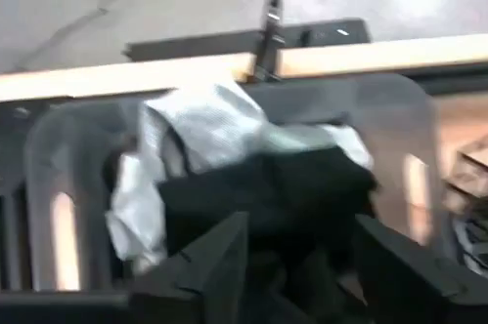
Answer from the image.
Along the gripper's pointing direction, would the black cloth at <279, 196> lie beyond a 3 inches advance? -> no
